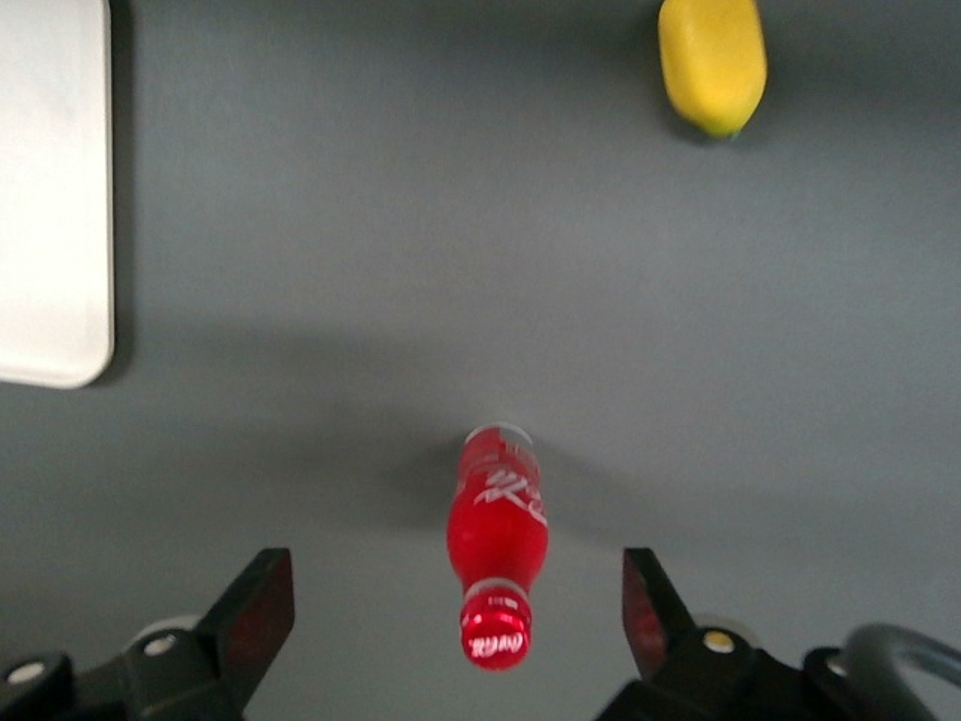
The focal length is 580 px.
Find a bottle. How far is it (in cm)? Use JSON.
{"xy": [499, 524], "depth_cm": 27.0}
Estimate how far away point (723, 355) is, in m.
0.38
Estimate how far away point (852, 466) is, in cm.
39.5
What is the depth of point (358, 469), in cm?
39.9
